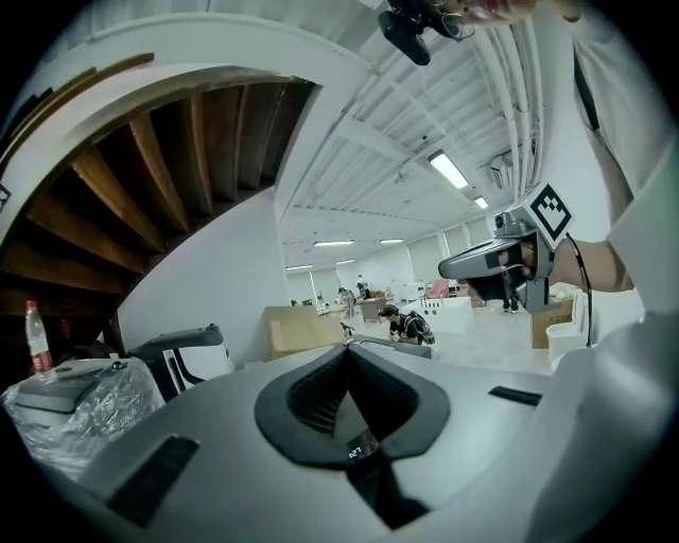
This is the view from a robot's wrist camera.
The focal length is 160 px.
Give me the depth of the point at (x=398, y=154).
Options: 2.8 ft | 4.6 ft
4.6 ft
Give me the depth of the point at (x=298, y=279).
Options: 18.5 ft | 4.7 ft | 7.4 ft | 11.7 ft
18.5 ft
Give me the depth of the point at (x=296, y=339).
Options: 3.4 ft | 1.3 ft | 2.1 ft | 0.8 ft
3.4 ft
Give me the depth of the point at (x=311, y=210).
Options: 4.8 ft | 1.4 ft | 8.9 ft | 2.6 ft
8.9 ft
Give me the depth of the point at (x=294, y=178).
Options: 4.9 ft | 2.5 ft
4.9 ft
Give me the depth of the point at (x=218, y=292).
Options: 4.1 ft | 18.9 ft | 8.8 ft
4.1 ft
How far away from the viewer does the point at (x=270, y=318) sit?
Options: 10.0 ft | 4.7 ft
4.7 ft
